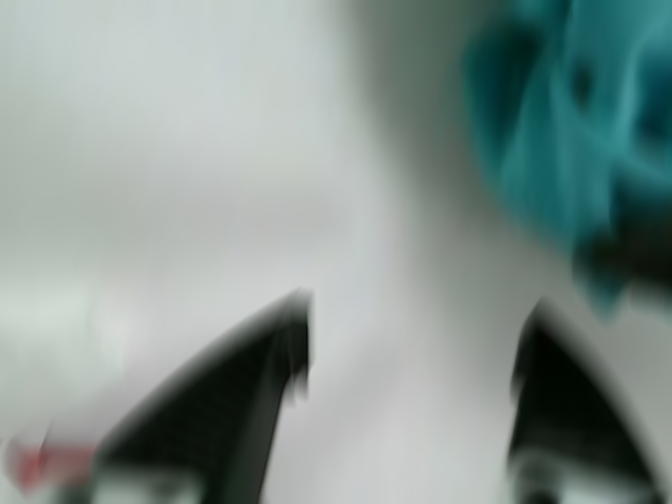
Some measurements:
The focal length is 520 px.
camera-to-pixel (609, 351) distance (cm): 19.1
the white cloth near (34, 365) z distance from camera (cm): 17.9
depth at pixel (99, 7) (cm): 15.5
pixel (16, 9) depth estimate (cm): 15.6
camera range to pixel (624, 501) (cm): 7.3
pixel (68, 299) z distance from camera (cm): 18.6
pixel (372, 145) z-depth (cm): 16.7
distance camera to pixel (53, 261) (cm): 18.3
